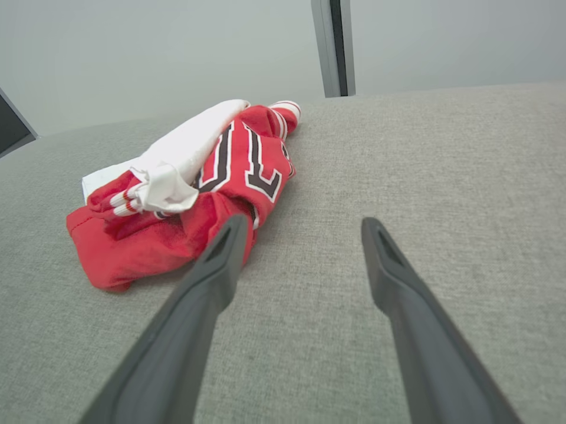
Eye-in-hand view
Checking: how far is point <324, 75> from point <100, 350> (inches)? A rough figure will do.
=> 25in
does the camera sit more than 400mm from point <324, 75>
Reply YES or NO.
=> YES
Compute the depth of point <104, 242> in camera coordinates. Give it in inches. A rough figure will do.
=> 8in
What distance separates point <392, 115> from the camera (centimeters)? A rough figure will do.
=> 28cm
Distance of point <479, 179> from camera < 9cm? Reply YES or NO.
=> NO
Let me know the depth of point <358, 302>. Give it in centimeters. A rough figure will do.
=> 14cm
